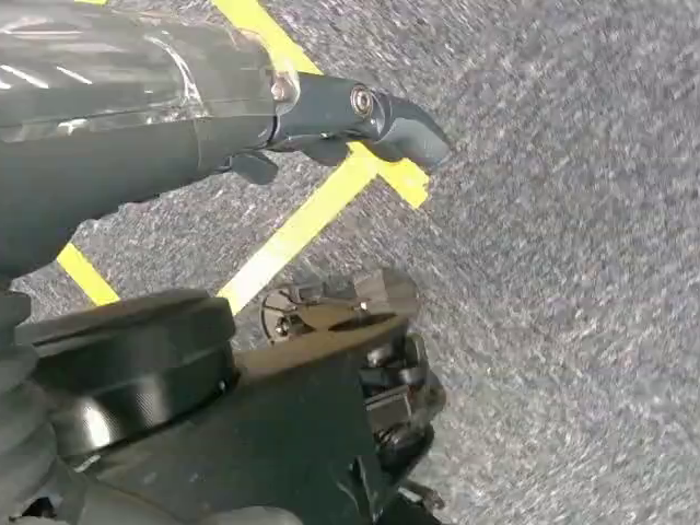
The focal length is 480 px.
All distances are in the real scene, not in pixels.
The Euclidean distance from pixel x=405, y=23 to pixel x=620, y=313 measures 36.2 cm.
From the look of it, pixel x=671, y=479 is 44.9 cm from the camera.
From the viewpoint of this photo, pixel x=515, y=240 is 47.7 cm away.
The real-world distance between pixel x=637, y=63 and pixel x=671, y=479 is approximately 39.5 cm.
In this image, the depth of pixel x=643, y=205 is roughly 44.9 cm.
